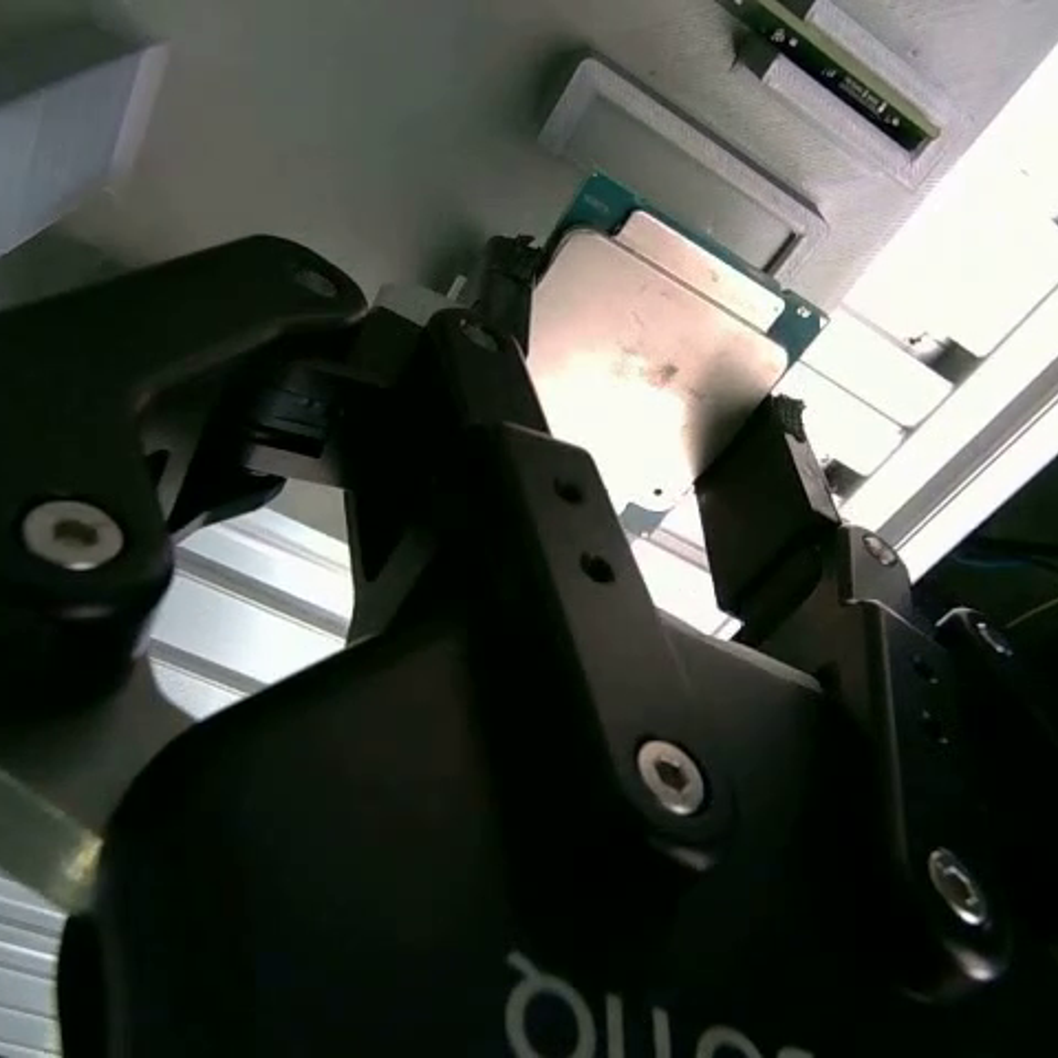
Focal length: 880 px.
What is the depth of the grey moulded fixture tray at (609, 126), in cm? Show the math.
Actual size ≈ 5.6 cm
Edge pixels: (561, 94), (805, 257)
Size in the image = √((805 − 561)² + (257 − 94)²) = 293 px
Depth = focal length × actual size ÷ size in the image = 880 × 5.6 ÷ 293 = 16.8 cm
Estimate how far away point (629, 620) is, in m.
0.080
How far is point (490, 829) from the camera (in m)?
0.066
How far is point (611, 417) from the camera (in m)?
0.153
